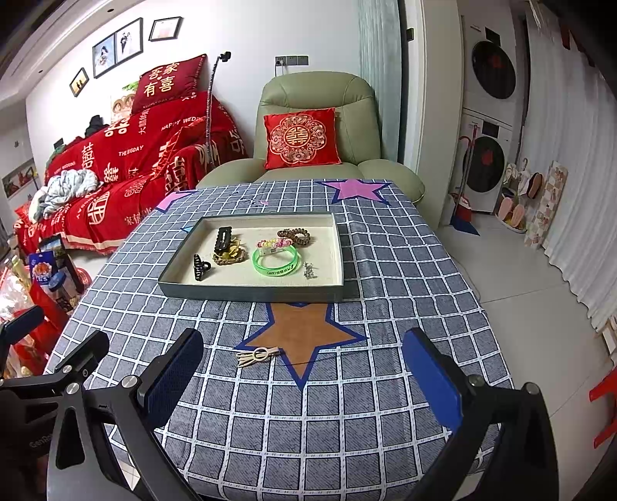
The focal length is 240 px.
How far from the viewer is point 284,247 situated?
416 millimetres

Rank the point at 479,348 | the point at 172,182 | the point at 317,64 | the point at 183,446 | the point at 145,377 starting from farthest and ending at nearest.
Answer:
the point at 317,64 > the point at 172,182 > the point at 479,348 > the point at 183,446 > the point at 145,377

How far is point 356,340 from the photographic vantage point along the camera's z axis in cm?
28.4

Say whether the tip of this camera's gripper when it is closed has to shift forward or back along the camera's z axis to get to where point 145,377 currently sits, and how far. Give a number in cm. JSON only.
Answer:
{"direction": "back", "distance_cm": 6.6}

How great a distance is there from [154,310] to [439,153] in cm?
150.8

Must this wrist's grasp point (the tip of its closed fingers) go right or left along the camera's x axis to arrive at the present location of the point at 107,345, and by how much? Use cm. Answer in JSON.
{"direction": "left", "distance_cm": 13.8}

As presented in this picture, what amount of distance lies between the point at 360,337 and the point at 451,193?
1.638m

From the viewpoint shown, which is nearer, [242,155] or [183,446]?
[183,446]

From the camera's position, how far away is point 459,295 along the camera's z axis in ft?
1.064

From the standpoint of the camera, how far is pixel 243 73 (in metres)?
1.395

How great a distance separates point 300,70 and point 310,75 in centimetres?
42.1

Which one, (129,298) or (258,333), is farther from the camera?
(129,298)

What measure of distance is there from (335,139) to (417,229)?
956 millimetres

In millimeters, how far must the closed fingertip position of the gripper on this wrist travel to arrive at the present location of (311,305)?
204

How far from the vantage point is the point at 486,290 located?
41.24 inches

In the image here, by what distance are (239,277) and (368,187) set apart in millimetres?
477

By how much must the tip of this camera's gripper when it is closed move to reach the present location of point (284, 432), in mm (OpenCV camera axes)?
(-20, 138, 70)

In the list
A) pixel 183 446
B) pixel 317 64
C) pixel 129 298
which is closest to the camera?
pixel 183 446

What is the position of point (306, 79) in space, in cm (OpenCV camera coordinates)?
(2.7, -115.7, 116.4)

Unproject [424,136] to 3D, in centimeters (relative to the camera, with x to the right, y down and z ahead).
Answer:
(68.9, -71.7, 106.7)

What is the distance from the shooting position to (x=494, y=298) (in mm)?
1004

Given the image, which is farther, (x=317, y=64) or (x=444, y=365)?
(x=317, y=64)

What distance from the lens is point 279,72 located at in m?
1.411

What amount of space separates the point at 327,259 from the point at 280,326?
15.3 cm

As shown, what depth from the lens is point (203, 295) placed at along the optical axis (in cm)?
33.6

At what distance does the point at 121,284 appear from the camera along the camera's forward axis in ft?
1.235

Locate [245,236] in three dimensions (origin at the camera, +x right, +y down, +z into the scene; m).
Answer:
(-0.116, -0.055, 0.472)
